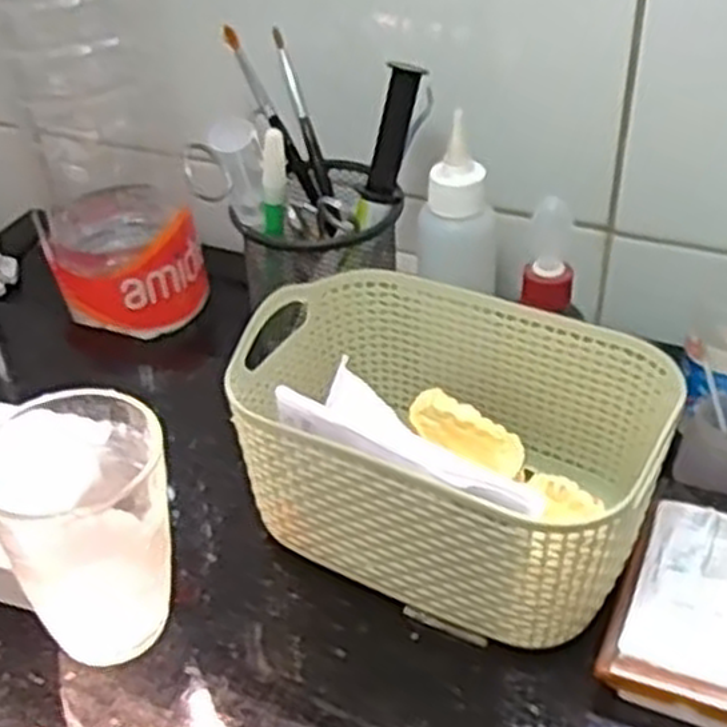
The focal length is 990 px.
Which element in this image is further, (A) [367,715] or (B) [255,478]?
(B) [255,478]

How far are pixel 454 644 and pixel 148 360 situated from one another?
309mm

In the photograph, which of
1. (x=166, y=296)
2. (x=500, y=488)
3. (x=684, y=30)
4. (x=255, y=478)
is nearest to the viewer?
(x=500, y=488)

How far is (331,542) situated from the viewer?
1.319ft

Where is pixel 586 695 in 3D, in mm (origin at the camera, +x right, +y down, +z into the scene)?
(83, 124, 372)

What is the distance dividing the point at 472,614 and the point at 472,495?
6.6cm

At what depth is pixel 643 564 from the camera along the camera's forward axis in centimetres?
39.8

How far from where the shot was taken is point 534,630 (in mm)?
370

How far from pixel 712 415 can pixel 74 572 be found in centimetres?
30.0

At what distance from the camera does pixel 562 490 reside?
414 millimetres

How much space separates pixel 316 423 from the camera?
369 mm

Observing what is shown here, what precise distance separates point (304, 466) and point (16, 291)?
1.143ft

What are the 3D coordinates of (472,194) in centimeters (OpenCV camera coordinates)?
(5.3, -8.2, 48.8)

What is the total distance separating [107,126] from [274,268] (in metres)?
0.15

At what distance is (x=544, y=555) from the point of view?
34.0 centimetres

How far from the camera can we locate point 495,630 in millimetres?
379

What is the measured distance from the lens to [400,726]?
363 mm

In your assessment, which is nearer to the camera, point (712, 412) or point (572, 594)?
point (572, 594)

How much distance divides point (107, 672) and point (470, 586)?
5.74 inches

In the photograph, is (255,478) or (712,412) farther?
(712,412)

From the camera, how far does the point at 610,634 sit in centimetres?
37.6

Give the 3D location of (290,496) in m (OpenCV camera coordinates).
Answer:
(-0.030, 0.054, 0.399)

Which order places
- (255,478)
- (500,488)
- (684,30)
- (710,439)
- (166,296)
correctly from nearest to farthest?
(500,488)
(255,478)
(710,439)
(166,296)
(684,30)
